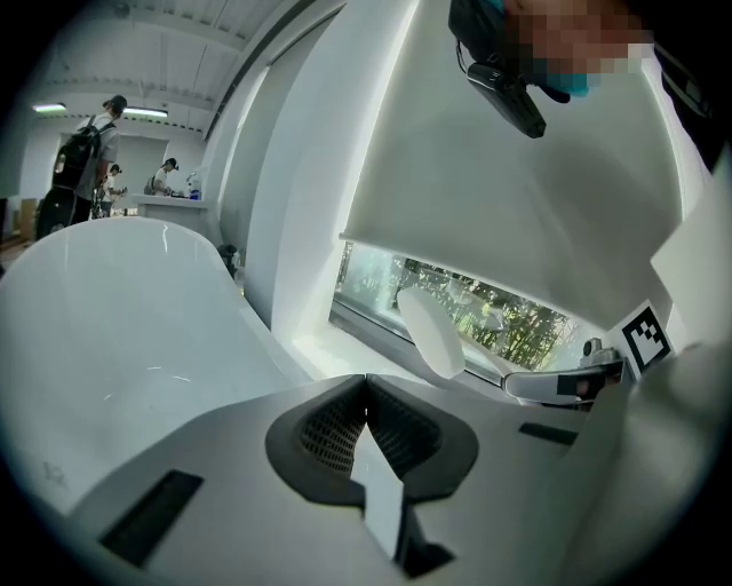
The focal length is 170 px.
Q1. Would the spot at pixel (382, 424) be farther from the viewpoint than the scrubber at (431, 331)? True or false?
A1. False

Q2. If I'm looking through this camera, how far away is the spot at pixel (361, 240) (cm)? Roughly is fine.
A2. 41

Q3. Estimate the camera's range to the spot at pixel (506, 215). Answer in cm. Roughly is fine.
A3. 25

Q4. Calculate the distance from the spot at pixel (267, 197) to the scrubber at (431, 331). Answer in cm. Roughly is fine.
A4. 46

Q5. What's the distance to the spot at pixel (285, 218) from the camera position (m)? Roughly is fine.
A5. 0.32

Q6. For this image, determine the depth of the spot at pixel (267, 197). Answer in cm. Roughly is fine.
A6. 36

